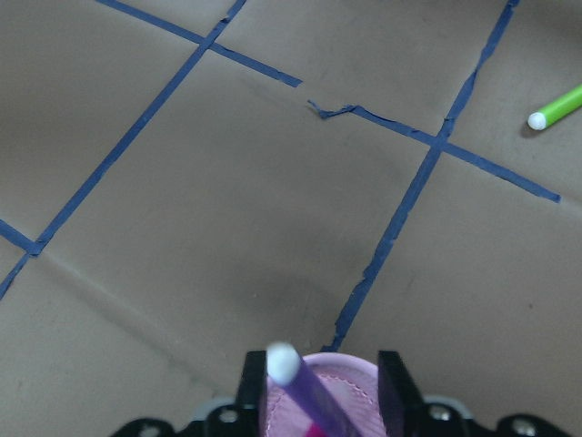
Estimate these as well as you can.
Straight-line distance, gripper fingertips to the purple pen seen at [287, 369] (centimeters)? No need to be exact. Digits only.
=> 3
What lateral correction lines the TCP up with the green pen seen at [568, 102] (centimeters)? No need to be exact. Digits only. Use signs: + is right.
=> 22
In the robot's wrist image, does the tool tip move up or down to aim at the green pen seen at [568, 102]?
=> up
